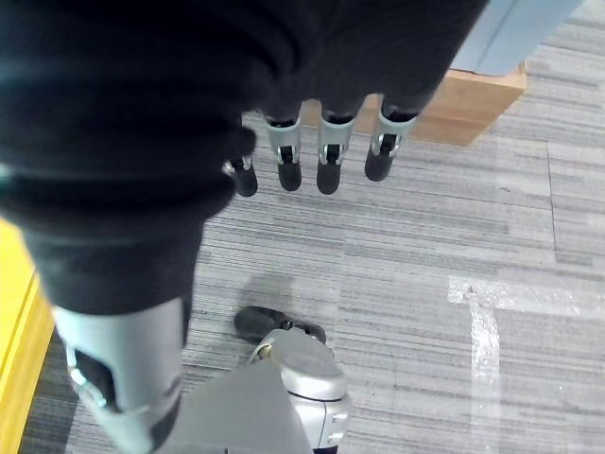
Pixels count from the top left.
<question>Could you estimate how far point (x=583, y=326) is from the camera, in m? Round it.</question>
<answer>Approximately 0.60 metres.</answer>
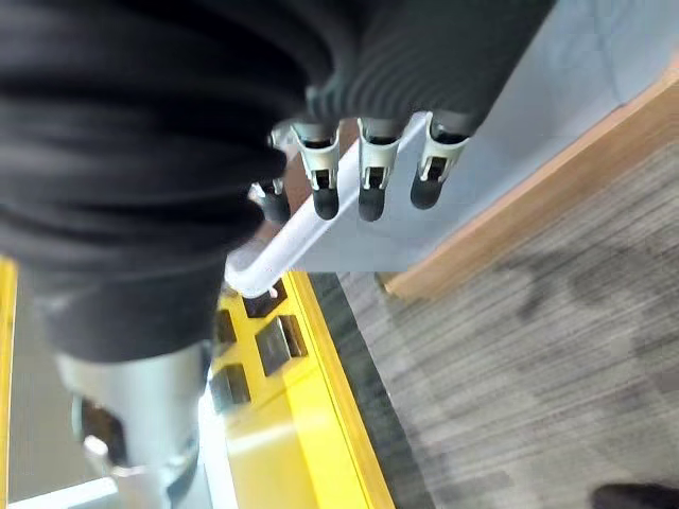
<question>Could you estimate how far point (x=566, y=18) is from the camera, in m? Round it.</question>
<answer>Approximately 0.25 metres.</answer>
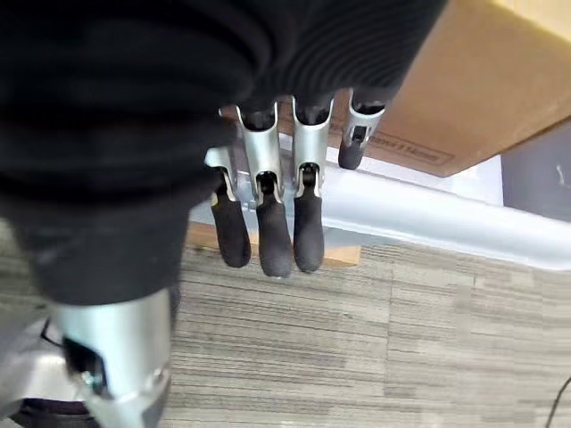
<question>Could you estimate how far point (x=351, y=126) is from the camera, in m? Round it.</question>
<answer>Approximately 0.12 metres.</answer>
